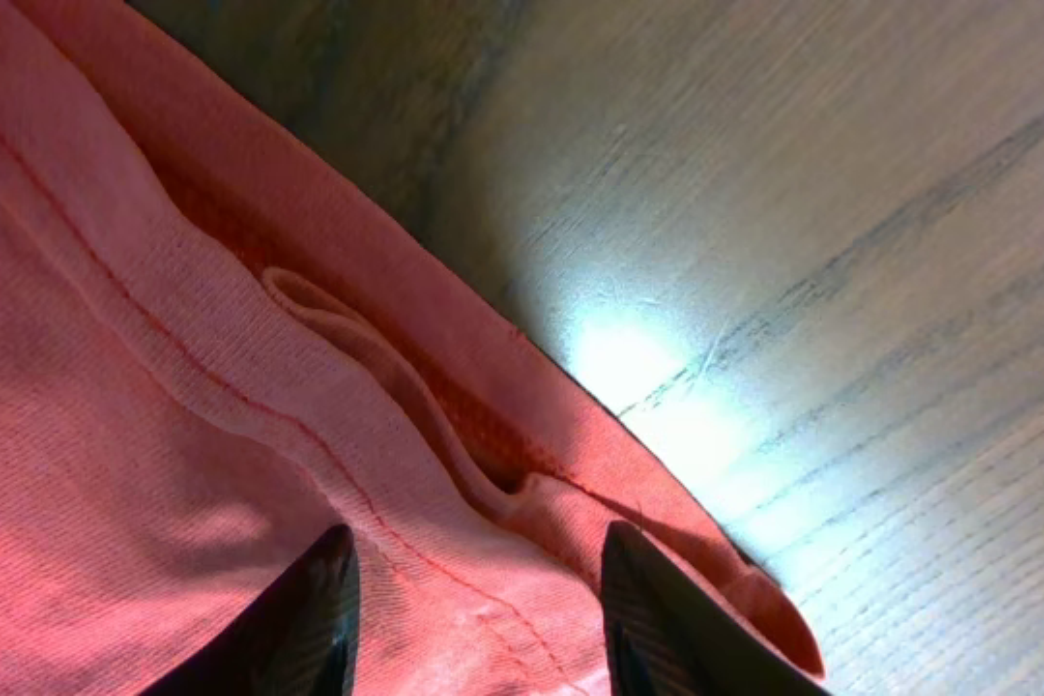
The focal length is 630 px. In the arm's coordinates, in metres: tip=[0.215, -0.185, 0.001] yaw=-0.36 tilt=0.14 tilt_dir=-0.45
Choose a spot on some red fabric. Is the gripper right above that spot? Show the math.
Red fabric: at (161, 397)
Where the gripper would land: (470, 555)
Error right in the image: about -0.042 m
Error up in the image: about 0.029 m
Image right, in the arm's axes = (cos(yaw), sin(yaw)) = (cos(-0.36), sin(-0.36)) = (0.936, -0.352)
Image up, in the arm's axes = (-sin(yaw), cos(yaw)) = (0.352, 0.936)
Move = error right * image right + error up * image up = -0.042 * (0.936, -0.352) + 0.029 * (0.352, 0.936) = (-0.029, 0.042) m
Target = tip + move = (0.215, -0.185) + (-0.029, 0.042) = (0.186, -0.143) m
Length of the move = sqrt((-0.029)^2 + 0.042^2) = 0.051 m
Lined up (within 0.02 m)? 0.051 >= 0.02, so no
